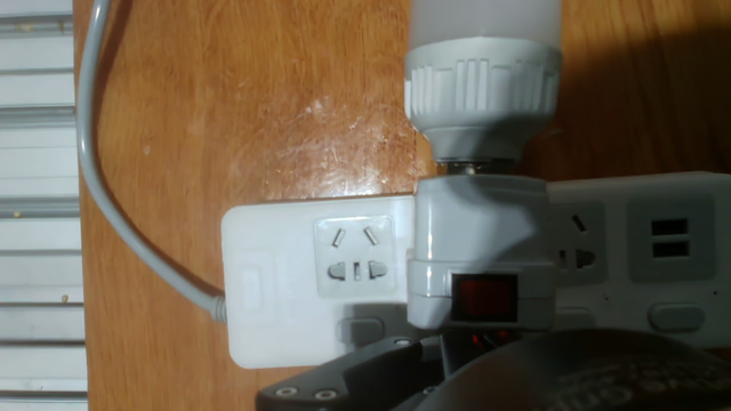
Measured across, the red switch comes to 1.8 cm.
Of the red switch and the socket, the camera is farther from the socket.
Relative to the camera, the white bulb holder sits at a depth of 15.0 cm.
Going straight from the white bulb holder at column 480, row 263 to the socket at column 356, row 254 covers 7.8 cm.
